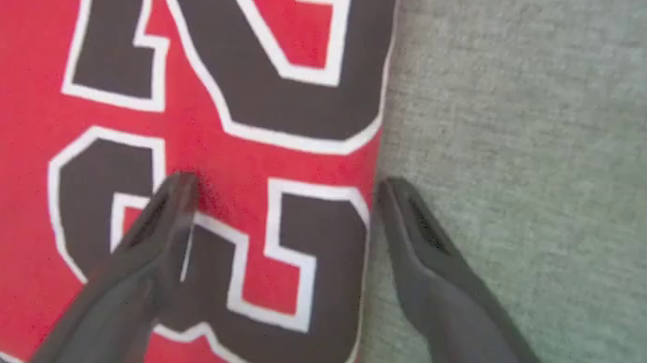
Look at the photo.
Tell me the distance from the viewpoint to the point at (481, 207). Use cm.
about 9.8 centimeters
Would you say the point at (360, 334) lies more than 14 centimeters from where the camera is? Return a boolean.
false
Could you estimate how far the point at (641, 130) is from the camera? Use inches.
about 3.5 inches
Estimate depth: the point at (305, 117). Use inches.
about 3.7 inches
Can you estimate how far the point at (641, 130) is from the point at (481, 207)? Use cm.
about 3.0 centimeters
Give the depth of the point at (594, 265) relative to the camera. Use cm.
about 9.1 centimeters
